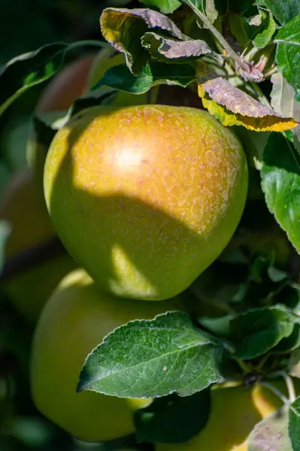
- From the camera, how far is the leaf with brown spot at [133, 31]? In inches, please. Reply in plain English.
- The leaf with brown spot at [133, 31] is at a depth of 14.8 in.
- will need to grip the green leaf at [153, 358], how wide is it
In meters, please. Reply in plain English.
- The true width of the green leaf at [153, 358] is 0.028 m.
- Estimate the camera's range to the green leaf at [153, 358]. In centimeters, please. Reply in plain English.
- In this image, the depth of the green leaf at [153, 358] is roughly 39.5 cm.
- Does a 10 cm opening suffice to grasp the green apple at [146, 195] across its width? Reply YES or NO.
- YES.
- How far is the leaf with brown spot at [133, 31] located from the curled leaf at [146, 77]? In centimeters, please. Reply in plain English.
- The leaf with brown spot at [133, 31] and the curled leaf at [146, 77] sit about 2.5 cm from each other.
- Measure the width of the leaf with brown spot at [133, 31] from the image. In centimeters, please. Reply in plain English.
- The width of the leaf with brown spot at [133, 31] is 3.1 cm.
